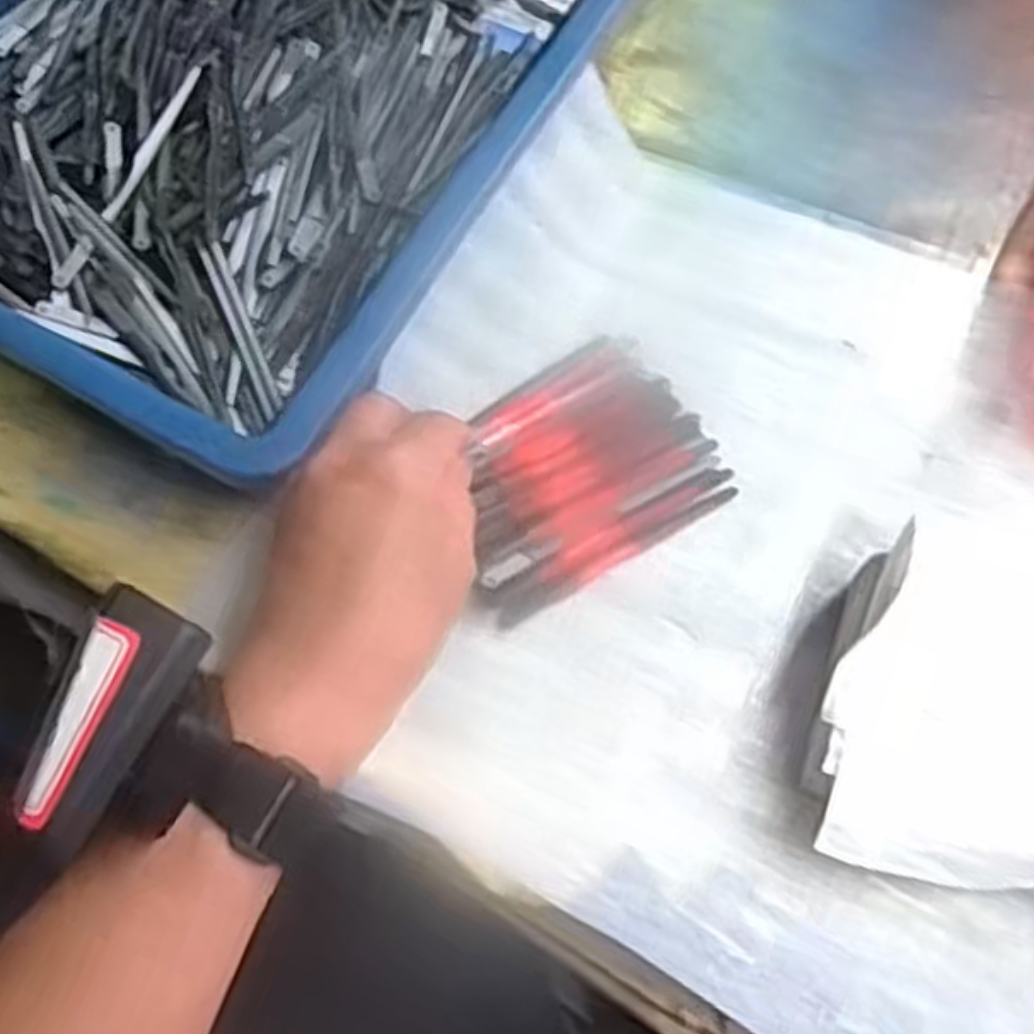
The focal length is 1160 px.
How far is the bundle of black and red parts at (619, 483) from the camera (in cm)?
44.4
